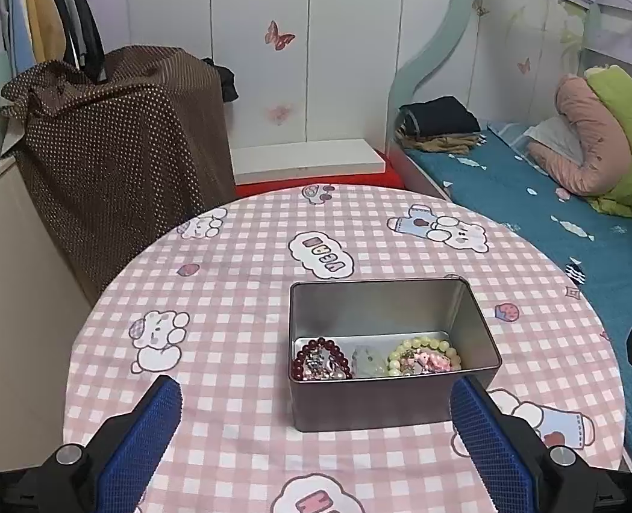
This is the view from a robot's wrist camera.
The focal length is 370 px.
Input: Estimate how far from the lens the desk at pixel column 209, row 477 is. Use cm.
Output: ~22.5 centimeters.
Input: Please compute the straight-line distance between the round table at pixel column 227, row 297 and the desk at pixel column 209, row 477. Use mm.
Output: ~193 millimeters.
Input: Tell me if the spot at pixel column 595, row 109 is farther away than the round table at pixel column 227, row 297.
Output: Yes.
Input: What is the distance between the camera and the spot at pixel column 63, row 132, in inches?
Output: ~29.2 inches.
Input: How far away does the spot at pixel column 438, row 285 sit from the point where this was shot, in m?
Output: ~0.296 meters.
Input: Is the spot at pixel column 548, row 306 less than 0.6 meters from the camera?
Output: Yes.
